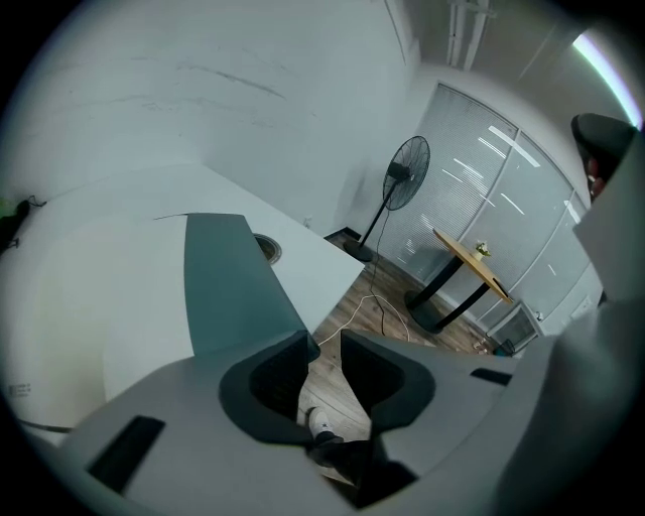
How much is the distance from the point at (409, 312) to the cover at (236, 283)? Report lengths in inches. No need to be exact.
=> ~66 inches
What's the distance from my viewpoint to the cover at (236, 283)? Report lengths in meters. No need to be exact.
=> ~0.12 meters
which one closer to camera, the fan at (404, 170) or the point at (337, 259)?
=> the point at (337, 259)
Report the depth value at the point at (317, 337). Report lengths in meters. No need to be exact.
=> ~0.91 meters
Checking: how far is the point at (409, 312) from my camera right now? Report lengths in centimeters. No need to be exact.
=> ~138 centimeters
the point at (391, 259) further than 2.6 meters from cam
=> no
